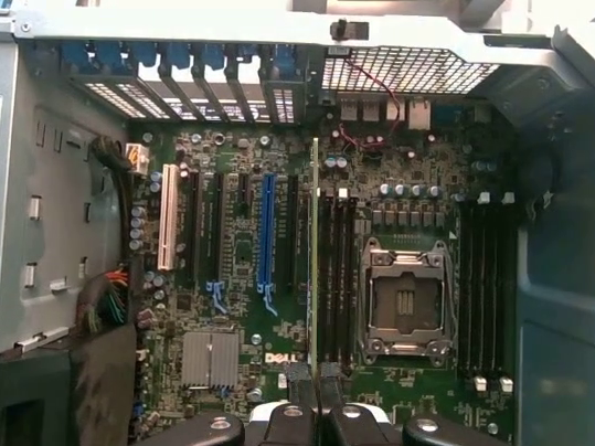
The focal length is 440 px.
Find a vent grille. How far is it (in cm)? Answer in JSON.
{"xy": [412, 71], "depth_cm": 28.9}
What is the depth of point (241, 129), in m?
0.369
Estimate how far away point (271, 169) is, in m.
0.366
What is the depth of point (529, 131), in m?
0.335
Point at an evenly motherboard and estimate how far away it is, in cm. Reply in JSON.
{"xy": [402, 299], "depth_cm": 35.5}
